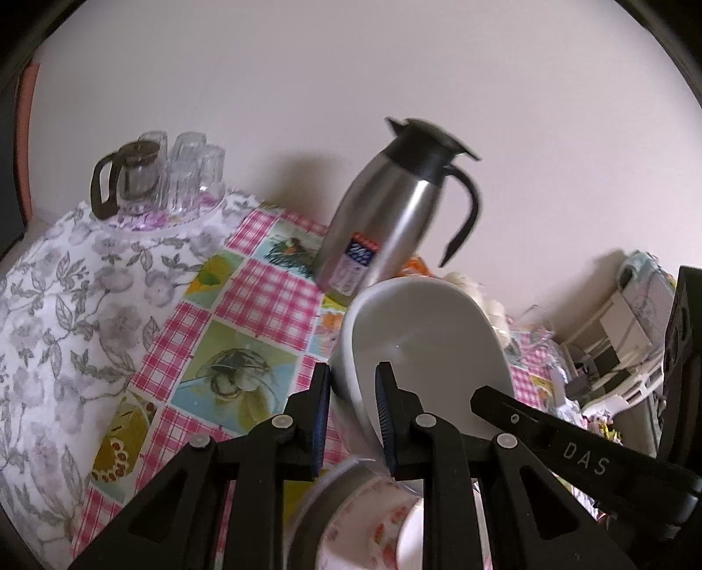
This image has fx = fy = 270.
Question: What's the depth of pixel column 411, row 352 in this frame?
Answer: 17.2 cm

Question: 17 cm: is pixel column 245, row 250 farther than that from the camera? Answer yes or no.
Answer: Yes

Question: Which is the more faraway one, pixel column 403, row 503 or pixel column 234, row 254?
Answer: Pixel column 234, row 254

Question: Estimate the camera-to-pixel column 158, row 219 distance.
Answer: 32.8 cm

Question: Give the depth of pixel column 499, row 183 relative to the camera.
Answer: 43.4 cm

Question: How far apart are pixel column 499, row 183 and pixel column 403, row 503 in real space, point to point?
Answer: 54.2 cm

